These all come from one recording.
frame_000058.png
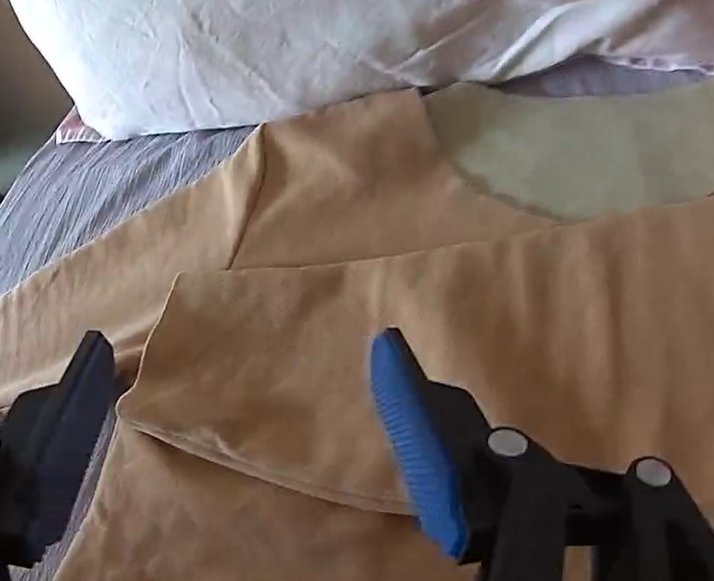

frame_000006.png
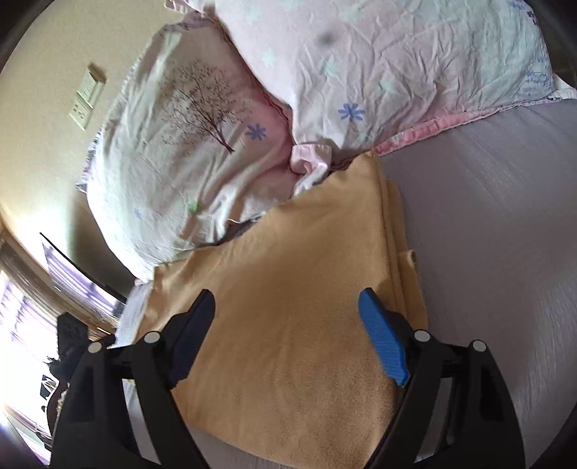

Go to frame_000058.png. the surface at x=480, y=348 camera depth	20.7 cm.
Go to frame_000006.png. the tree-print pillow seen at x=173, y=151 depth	25.1 cm.
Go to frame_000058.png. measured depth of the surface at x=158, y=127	36.8 cm.
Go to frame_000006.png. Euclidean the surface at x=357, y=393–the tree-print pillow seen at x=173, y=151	31.4 cm.
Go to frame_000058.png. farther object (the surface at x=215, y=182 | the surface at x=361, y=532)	The surface at x=215, y=182.
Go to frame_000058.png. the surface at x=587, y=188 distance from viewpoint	22.5 cm.
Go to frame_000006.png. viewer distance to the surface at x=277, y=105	26.5 cm.
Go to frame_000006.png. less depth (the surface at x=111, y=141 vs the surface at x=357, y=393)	The surface at x=357, y=393.
